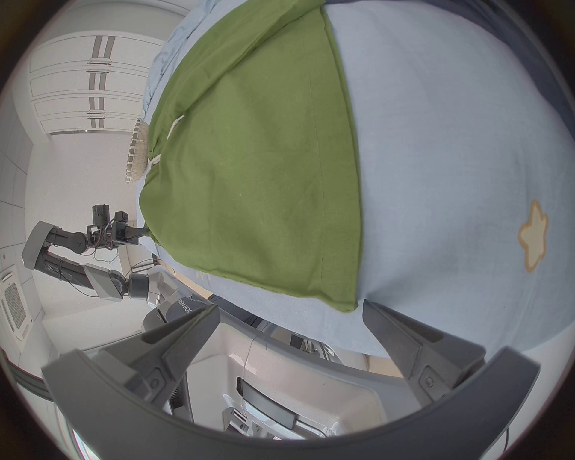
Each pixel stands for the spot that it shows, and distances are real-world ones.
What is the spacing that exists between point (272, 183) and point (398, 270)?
10.3 cm

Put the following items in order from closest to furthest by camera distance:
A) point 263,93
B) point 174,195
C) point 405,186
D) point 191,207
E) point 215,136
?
point 405,186 < point 263,93 < point 215,136 < point 191,207 < point 174,195

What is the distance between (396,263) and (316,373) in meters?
0.127

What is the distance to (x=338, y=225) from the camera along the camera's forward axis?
0.300 ft

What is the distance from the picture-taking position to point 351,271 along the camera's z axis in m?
0.089

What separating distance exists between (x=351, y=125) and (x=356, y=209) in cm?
5.1

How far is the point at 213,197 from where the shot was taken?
16.6 cm

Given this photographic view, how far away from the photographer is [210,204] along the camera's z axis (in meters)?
0.170

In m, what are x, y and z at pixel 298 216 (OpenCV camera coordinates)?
(0.008, -0.010, 0.106)

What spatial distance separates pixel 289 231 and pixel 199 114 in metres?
0.229

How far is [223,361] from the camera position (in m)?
0.155

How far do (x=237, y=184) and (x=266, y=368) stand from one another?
19.6 cm

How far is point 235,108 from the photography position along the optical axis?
13.3 cm

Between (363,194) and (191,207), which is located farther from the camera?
(191,207)

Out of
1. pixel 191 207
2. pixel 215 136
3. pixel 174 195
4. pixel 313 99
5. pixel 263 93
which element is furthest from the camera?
pixel 174 195

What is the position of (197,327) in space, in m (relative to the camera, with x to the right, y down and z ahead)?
(-0.045, 0.049, 0.065)

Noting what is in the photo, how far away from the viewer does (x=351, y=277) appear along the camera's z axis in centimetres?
9.0

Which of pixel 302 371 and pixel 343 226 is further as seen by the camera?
pixel 302 371

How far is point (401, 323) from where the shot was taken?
0.178 feet

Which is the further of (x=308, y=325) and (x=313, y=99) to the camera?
(x=308, y=325)

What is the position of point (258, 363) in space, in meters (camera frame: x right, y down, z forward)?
(-0.033, 0.151, 0.142)

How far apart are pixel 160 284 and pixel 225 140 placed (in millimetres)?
464

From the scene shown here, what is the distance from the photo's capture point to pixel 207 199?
6.85 inches
